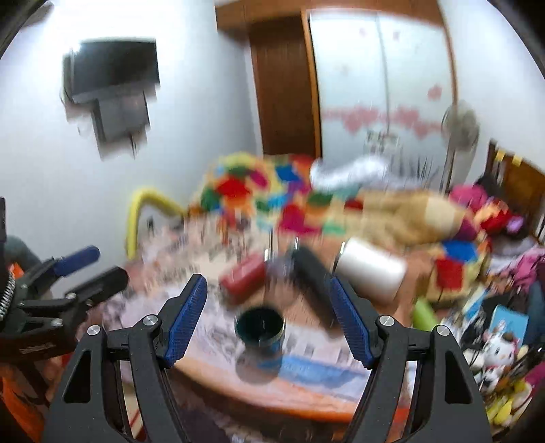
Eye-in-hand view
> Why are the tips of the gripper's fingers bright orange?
The tips of the gripper's fingers are actually blue, not orange.
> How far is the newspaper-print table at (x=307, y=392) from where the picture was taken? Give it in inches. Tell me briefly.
Approximately 9.5 in.
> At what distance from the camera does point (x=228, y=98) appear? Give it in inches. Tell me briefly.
It's roughly 82.4 in from the lens.
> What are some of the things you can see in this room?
Table, cup, glass, cases, colourful blanket, fan, clutter
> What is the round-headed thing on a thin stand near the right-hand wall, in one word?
Fan
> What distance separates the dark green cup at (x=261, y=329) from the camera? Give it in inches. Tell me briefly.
Roughly 12.2 in from the viewpoint.
